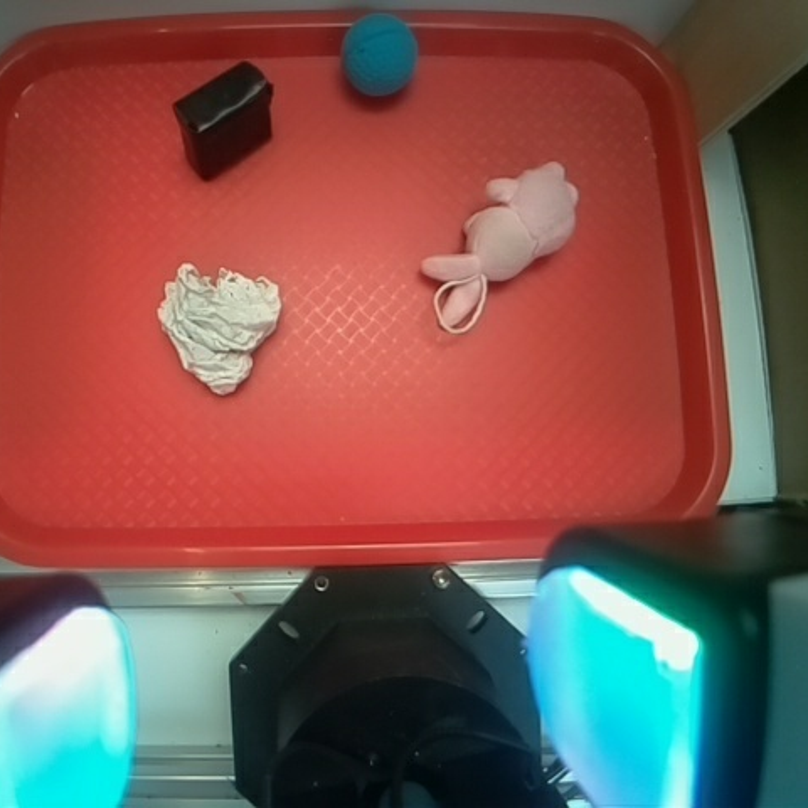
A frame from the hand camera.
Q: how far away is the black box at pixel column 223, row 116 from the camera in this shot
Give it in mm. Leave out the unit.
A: 265
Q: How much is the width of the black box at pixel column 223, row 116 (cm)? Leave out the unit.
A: 5
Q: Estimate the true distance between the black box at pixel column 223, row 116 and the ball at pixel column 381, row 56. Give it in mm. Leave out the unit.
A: 89
